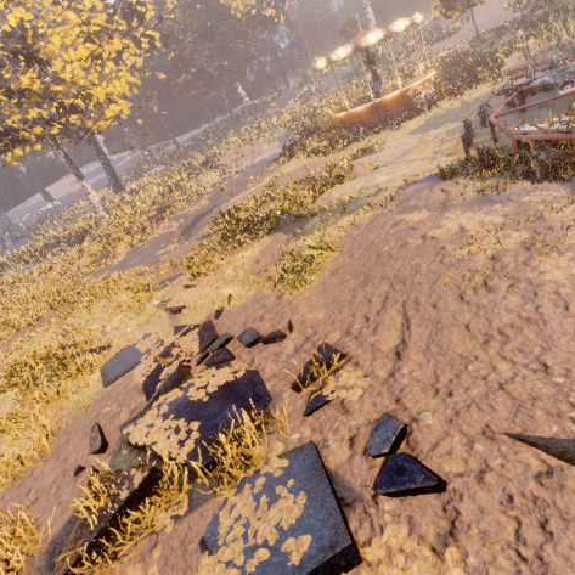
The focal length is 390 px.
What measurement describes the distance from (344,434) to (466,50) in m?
36.7

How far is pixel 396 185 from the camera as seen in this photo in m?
12.2

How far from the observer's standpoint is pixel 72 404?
9.65 meters

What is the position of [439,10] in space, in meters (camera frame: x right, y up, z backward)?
(13.96, 25.44, -33.79)

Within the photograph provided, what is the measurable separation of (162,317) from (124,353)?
1.40m

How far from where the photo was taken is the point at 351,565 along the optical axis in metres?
3.85

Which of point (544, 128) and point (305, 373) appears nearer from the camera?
point (305, 373)

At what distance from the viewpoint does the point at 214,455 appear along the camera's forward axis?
5868 millimetres

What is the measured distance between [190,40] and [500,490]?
70.9 metres

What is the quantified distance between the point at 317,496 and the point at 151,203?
29940mm

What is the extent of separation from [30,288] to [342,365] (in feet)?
81.5

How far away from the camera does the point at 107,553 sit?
17.1ft

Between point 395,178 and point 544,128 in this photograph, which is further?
point 395,178

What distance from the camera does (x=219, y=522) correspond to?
16.5ft

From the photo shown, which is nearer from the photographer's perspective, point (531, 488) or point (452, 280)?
point (531, 488)

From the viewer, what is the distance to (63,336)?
498 inches

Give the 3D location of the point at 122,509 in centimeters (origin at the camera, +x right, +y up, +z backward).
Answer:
(-216, -292, -543)

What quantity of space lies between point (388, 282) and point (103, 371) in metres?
7.55

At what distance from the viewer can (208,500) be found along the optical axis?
5.41 metres

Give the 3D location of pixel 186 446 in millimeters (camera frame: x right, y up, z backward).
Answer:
(-1524, -2431, -6201)

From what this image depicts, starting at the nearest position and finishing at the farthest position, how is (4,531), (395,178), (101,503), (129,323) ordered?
(101,503)
(4,531)
(129,323)
(395,178)

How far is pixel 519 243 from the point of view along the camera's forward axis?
659cm

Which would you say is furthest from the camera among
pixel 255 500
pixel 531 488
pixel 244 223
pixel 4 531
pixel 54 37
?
pixel 54 37
